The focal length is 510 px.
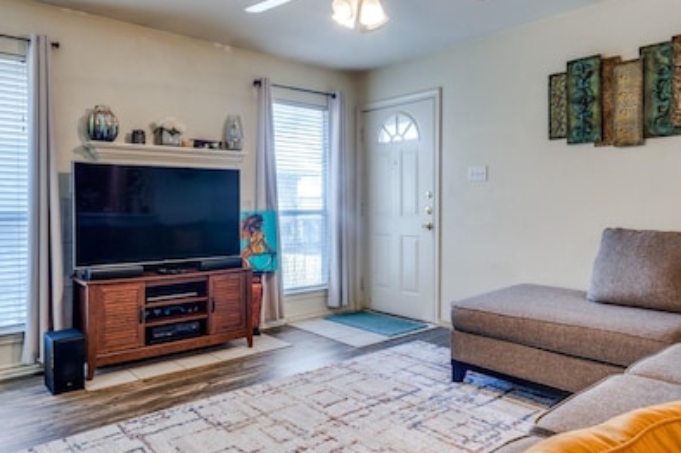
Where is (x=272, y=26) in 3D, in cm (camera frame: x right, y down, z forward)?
(-53, -154, 390)

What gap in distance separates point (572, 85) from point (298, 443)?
9.84ft

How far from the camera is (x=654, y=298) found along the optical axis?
295 centimetres

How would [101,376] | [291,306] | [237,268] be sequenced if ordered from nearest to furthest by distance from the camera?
[101,376]
[237,268]
[291,306]

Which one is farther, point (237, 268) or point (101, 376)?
point (237, 268)

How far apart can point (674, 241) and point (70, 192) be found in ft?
12.9

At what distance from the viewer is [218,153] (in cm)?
411

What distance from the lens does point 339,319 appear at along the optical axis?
16.5ft

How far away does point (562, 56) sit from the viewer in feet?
12.3

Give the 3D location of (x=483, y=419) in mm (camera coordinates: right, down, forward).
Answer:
(747, 1011, 2753)

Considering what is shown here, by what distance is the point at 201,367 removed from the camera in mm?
3582

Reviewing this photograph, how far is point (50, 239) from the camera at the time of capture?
3420mm

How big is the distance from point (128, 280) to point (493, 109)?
3.07 m

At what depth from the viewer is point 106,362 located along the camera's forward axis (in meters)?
3.38

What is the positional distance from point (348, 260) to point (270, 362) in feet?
6.01

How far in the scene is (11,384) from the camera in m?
3.27

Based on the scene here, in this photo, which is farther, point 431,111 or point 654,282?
point 431,111

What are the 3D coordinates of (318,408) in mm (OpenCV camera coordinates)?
(-122, 1007, 2878)

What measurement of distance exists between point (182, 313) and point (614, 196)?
3168mm

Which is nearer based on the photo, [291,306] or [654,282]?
[654,282]

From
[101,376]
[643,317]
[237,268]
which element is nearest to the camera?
[643,317]

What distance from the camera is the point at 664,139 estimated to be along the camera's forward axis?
3318mm

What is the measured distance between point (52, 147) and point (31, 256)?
735 mm
